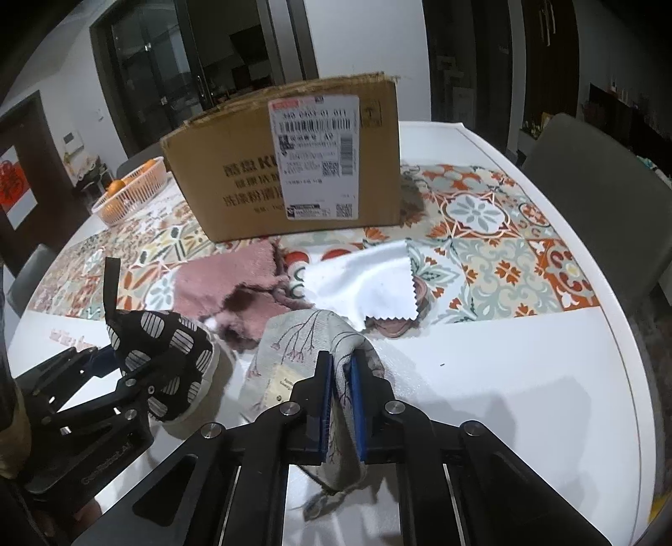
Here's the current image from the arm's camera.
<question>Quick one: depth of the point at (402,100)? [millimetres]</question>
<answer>1081</answer>
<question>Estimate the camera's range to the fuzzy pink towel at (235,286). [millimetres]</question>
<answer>179</answer>
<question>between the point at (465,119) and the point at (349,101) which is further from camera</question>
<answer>point at (465,119)</answer>
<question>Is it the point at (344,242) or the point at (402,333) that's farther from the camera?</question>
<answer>point at (344,242)</answer>
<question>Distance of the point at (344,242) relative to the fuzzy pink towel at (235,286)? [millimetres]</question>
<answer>119</answer>
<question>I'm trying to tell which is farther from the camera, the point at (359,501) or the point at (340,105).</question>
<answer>point at (340,105)</answer>
